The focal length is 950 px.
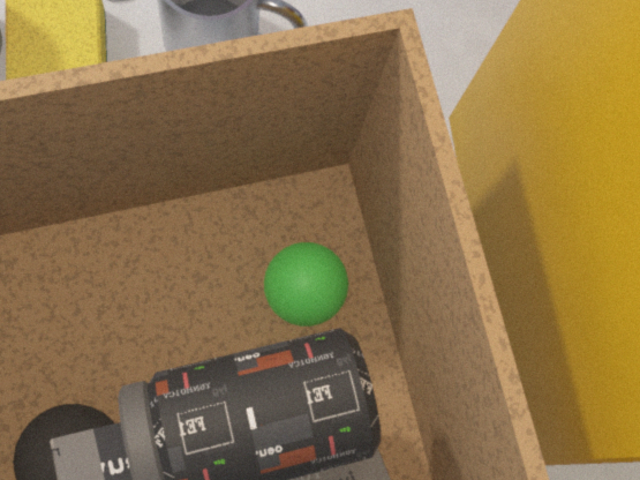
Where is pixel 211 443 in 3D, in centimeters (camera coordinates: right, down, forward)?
(-5.3, 10.0, 46.7)

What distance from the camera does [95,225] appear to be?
2.175 feet

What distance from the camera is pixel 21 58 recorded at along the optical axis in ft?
2.126

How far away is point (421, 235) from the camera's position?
52.8 cm

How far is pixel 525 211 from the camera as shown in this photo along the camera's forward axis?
567mm

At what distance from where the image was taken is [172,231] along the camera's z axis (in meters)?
0.667

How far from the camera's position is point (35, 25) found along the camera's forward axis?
25.76 inches

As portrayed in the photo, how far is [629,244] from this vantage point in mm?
433

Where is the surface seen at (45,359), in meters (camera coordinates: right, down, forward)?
(-0.182, 0.079, 0.638)

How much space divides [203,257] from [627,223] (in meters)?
0.323

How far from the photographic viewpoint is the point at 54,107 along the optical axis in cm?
47.5

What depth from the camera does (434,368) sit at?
0.566 m

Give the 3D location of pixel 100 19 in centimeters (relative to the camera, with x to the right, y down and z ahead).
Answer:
(-15.3, -15.4, 66.9)
